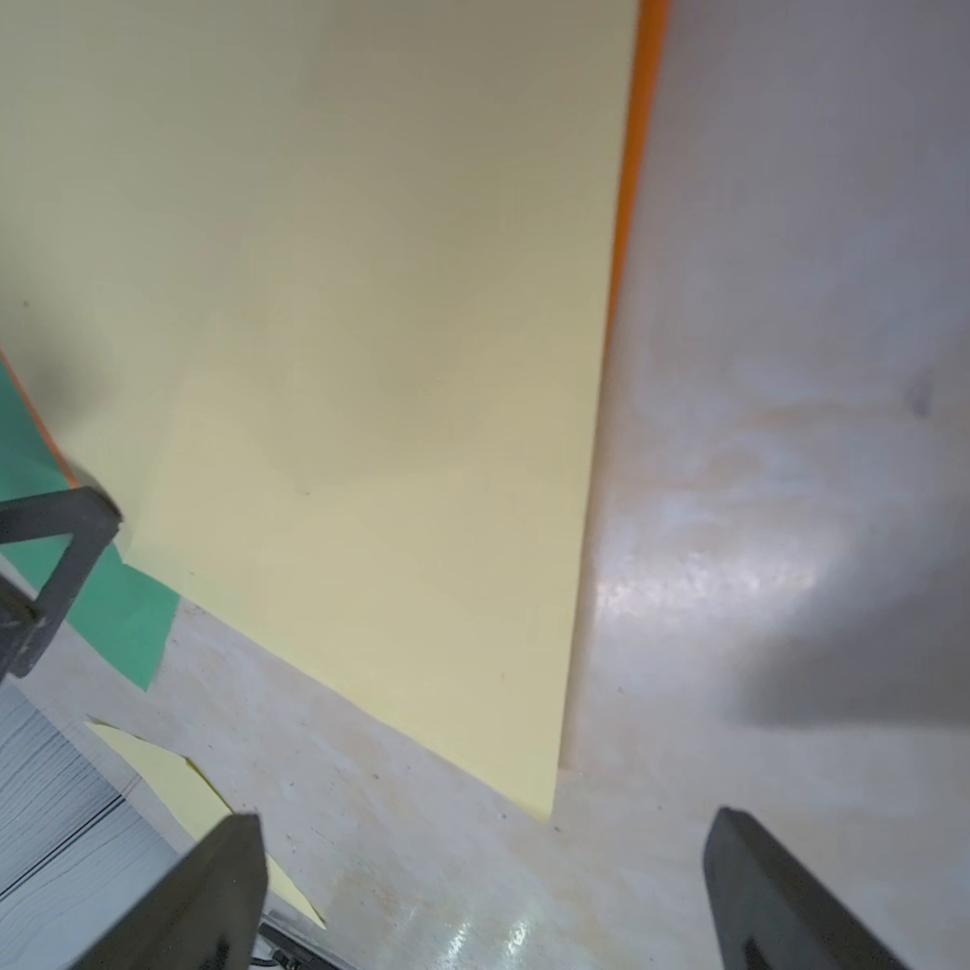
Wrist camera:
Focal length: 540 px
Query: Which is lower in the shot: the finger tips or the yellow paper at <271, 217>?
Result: The finger tips.
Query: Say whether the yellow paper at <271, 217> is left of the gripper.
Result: Yes
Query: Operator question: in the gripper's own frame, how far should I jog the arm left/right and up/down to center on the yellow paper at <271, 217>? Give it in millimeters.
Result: 39 mm left, 88 mm up.
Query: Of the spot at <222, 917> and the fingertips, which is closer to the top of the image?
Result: The fingertips.
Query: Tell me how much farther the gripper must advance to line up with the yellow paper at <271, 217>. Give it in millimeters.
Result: Approximately 42 mm.
